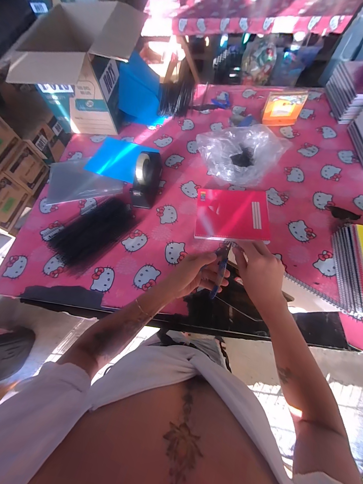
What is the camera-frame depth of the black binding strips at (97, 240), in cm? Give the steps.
Edge pixels: (60, 259), (129, 206)
True span across the view ≈ 30.5 cm
Span in the image = √((129 - 60)² + (259 - 206)²) = 87 px
Focal length ≈ 180 px
Distance from the camera = focal length · true span / span in the image = 180 · 30.5 / 87 = 63.1 cm
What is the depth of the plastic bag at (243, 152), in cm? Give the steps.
Edge pixels: (200, 156), (291, 144)
True span across the view ≈ 36.7 cm
Span in the image = √((291 - 200)² + (156 - 144)²) = 92 px
Distance from the camera = focal length · true span / span in the image = 180 · 36.7 / 92 = 71.8 cm
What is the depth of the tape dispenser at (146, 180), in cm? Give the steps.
Edge pixels: (152, 151), (140, 207)
True span across the view ≈ 21.5 cm
Span in the image = √((152 - 140)² + (207 - 151)²) = 57 px
Distance from the camera = focal length · true span / span in the image = 180 · 21.5 / 57 = 67.9 cm
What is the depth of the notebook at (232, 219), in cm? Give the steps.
Edge pixels: (196, 216), (268, 216)
True span across the view ≈ 26.0 cm
Span in the image = 268 - 196 = 72 px
Distance from the camera = focal length · true span / span in the image = 180 · 26.0 / 72 = 65.0 cm
